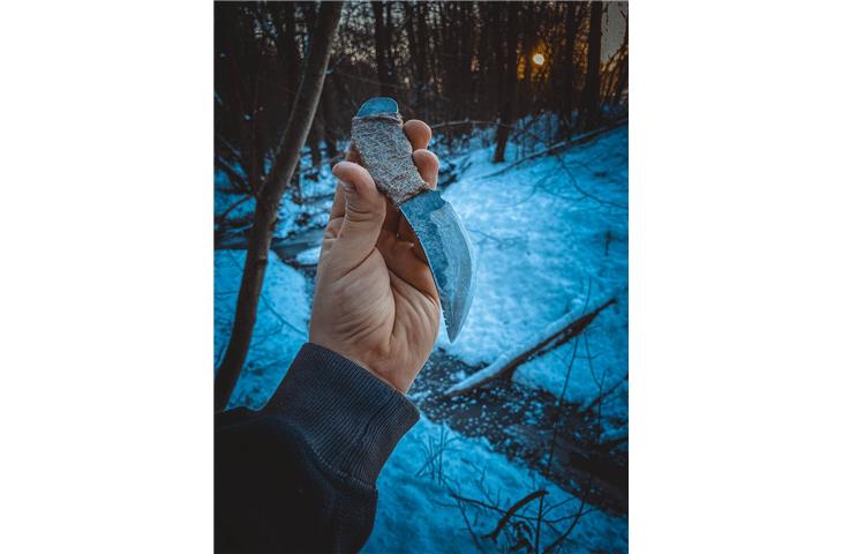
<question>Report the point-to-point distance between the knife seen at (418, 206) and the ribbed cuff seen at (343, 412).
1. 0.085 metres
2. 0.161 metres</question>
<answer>2</answer>
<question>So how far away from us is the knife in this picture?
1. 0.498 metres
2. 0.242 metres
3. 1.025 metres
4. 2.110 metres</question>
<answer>1</answer>
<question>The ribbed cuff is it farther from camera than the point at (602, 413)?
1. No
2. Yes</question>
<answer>1</answer>
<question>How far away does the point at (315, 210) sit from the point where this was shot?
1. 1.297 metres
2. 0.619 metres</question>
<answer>2</answer>
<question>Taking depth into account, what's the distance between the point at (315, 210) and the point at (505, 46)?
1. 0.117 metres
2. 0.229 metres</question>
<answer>2</answer>
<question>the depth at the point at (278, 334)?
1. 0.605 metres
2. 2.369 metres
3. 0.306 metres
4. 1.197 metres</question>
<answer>1</answer>
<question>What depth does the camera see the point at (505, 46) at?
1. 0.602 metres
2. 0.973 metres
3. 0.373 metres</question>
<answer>1</answer>
